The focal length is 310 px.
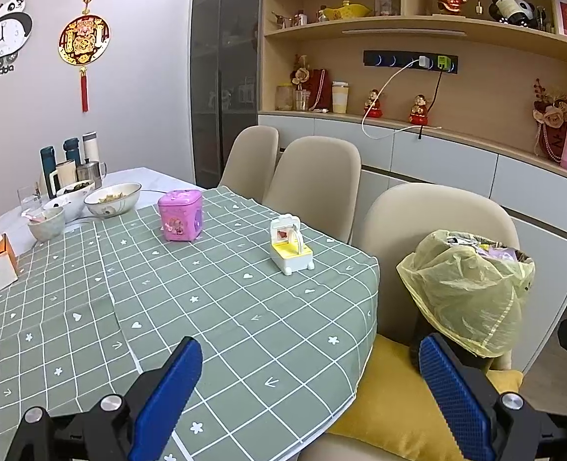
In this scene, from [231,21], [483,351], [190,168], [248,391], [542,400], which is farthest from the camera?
[190,168]

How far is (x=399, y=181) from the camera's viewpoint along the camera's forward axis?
1.136 metres

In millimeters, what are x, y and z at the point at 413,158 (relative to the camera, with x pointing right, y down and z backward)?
(487, -284, -1065)

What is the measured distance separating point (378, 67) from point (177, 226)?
4.184 feet

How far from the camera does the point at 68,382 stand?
0.903 ft

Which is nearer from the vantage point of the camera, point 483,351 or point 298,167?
point 483,351

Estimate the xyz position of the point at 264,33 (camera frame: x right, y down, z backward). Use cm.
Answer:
(-12.7, -108.5, -142.0)

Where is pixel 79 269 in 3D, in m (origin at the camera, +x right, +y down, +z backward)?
(-0.411, 0.066, -0.510)

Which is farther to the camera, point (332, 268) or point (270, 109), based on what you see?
point (270, 109)

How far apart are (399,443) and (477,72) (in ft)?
4.458

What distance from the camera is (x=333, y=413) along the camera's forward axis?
0.910 ft

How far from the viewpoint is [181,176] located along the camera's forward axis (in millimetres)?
2354

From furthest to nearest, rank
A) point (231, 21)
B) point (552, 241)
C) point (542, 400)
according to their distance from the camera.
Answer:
point (231, 21) → point (542, 400) → point (552, 241)

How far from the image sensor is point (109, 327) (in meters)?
0.374

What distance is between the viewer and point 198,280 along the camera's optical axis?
0.485 metres

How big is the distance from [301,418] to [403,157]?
105.9 cm

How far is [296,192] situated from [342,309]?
0.871 meters

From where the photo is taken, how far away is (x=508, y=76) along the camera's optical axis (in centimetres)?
88.3

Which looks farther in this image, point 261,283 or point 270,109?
point 270,109

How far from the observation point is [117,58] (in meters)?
1.652

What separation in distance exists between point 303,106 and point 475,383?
1.664 meters

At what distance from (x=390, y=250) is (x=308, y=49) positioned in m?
1.477

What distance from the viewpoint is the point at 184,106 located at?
215.9cm
